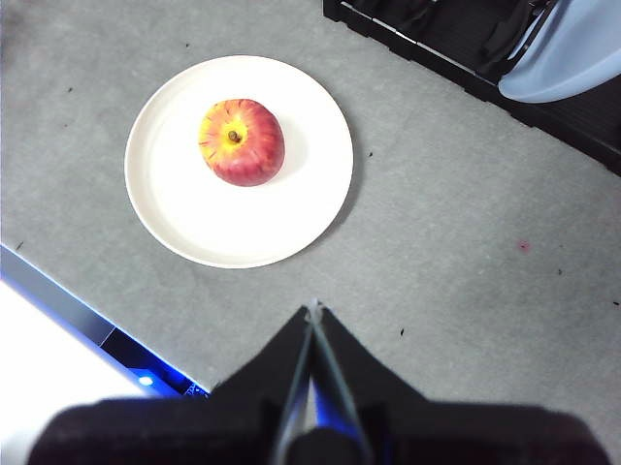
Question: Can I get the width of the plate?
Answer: approx. 0.201 m

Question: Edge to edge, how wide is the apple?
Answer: approx. 0.069 m

